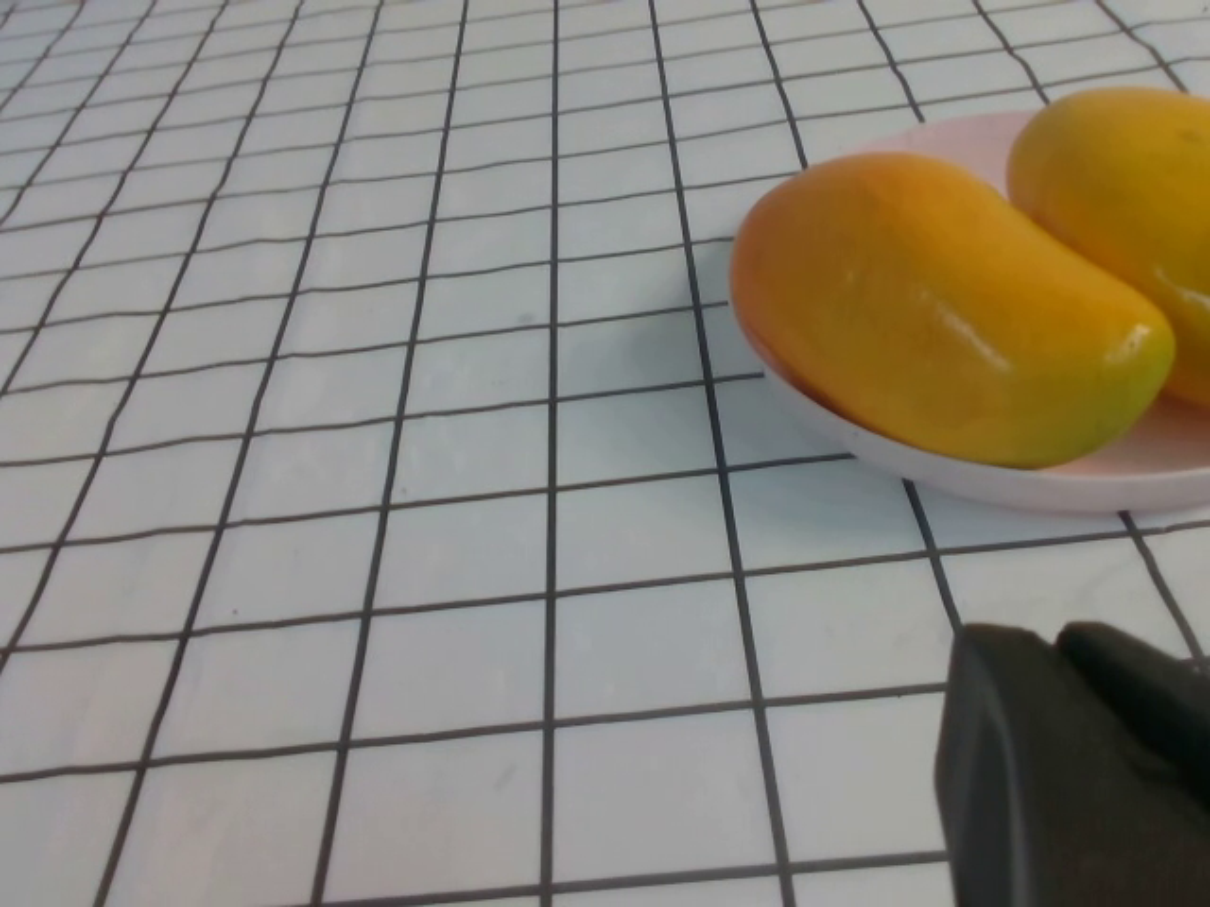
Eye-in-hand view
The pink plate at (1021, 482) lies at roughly 28.0 centimeters from the camera.
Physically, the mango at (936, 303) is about 11.7 centimeters in length.
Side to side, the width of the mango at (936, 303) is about 6.7 centimeters.
